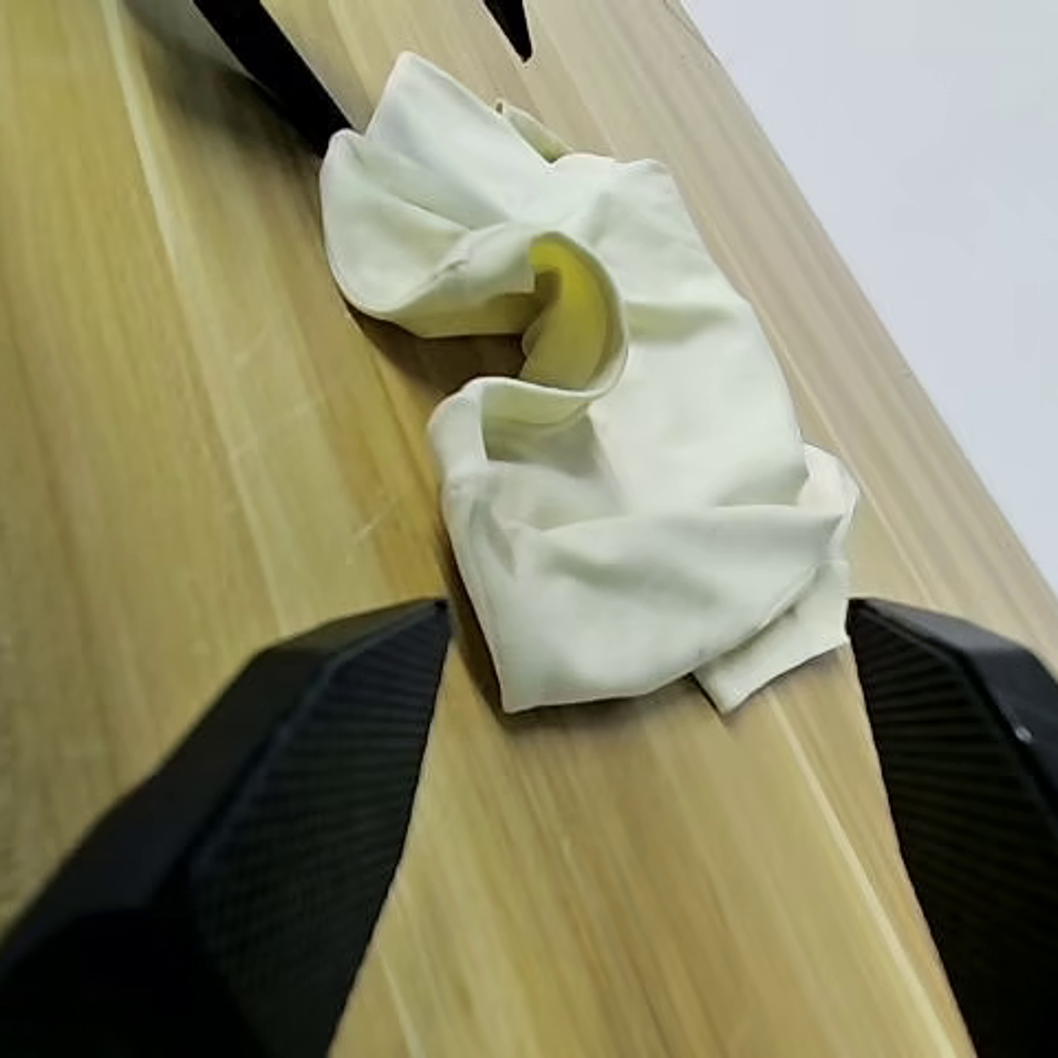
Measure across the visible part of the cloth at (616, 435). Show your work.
Physical size ≈ 26.6 cm
Edges: (487, 106), (724, 709)
Apparent size = √((724 − 487)² + (709 − 106)²) = 648 px
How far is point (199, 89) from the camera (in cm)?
23.0
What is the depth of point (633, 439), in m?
0.249
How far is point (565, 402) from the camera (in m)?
0.203
